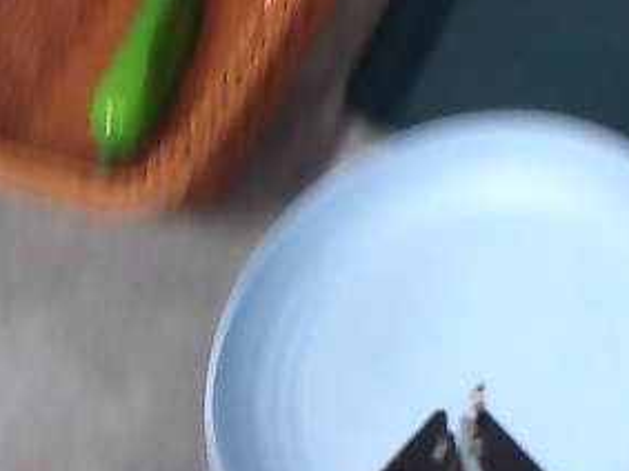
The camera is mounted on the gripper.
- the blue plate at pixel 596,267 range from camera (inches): 15
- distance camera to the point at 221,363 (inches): 16
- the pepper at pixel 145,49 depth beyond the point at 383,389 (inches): 4
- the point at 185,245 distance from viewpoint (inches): 18
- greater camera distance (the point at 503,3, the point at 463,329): point at 503,3
